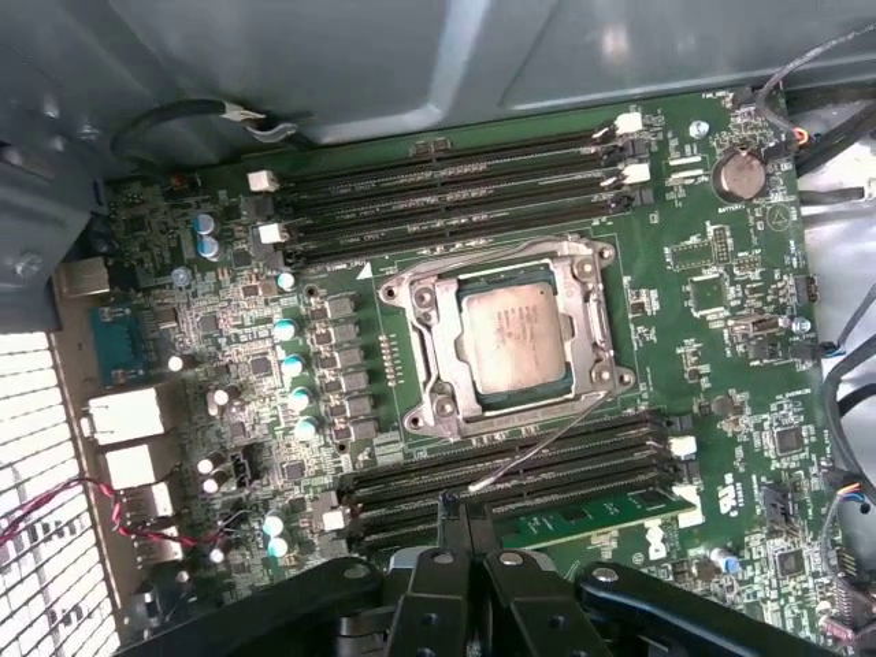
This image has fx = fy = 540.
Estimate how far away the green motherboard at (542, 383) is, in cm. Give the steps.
Actual size ≈ 28.5 cm
Endpoints: (187, 410), (817, 363)
Size in the image = √((817 - 187)² + (410 - 363)²) = 632 px
Depth = focal length × actual size / size in the image = 540 × 28.5 / 632 = 24.4 cm
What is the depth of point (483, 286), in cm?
23.0
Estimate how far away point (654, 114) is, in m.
0.238
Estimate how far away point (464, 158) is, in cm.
22.8
